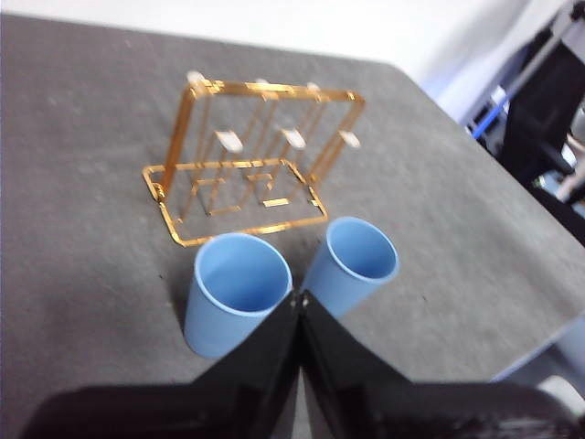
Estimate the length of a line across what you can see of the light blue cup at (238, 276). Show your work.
Real size: about 11.5 cm
Opposite edges: (185, 333), (269, 244)
Size in the image = sqrt((269 - 185)^2 + (333 - 244)^2) = 122 px
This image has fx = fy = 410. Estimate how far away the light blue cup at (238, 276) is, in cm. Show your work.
Distance = focal length * real size / size in the image = 410 * 11.5 / 122 = 38.6 cm
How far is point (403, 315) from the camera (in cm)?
53.5
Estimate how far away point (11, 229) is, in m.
0.408
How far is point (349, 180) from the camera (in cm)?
69.7
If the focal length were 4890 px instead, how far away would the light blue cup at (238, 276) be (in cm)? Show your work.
Distance = focal length * real size / size in the image = 4890 * 11.5 / 122 = 460.9 cm
